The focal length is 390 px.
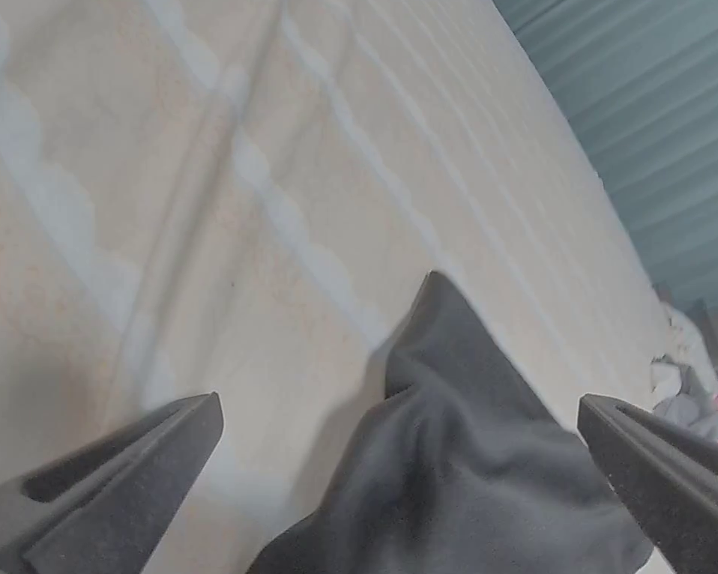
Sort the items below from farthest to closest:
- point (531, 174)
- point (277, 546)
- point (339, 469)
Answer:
point (531, 174) → point (339, 469) → point (277, 546)

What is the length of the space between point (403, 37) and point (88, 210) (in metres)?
0.300

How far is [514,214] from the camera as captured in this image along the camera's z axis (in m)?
0.326

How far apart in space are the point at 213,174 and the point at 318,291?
0.182 feet

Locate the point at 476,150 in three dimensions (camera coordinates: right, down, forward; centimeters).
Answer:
(10.1, -11.7, 31.2)

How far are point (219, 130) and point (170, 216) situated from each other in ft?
0.134

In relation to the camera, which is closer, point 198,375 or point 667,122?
point 198,375

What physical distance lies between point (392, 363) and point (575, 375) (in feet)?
0.764

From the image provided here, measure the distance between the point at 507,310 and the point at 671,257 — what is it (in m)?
1.714

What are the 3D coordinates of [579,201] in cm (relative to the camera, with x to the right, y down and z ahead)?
(39.4, -14.4, 61.4)

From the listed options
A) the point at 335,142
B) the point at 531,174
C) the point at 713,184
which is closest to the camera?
the point at 335,142

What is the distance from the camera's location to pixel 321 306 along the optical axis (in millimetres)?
144

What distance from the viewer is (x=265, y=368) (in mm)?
121

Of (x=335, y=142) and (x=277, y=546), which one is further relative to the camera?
(x=335, y=142)

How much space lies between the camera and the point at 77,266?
88 mm

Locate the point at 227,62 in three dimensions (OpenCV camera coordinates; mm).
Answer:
(-56, -89, 139)

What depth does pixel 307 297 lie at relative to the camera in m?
0.141

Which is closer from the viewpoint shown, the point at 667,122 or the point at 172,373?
the point at 172,373

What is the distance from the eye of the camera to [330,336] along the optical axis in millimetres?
143

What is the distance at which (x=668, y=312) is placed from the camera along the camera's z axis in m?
1.242

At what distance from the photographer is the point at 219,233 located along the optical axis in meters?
0.121

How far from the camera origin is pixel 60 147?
89 millimetres

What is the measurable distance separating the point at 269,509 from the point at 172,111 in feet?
0.418
